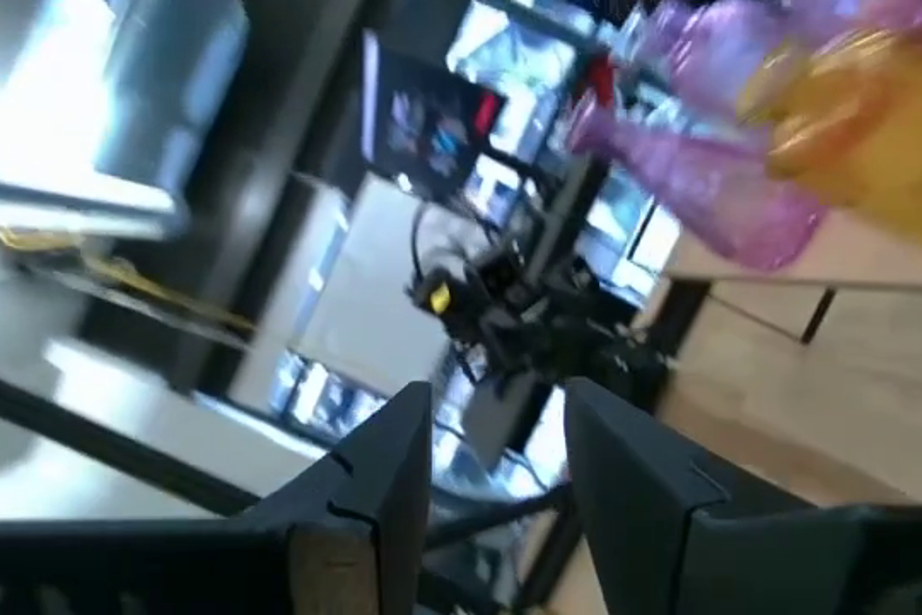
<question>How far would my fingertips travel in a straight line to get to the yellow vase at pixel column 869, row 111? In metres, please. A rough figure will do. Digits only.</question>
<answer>0.18</answer>
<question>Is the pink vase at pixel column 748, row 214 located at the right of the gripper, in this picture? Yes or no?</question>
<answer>Yes.</answer>
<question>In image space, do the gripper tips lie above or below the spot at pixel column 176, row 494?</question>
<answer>Above.</answer>
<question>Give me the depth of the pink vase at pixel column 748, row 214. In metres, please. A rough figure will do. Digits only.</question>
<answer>0.31</answer>
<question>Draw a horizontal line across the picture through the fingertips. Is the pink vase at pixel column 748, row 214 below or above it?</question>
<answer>Above.</answer>
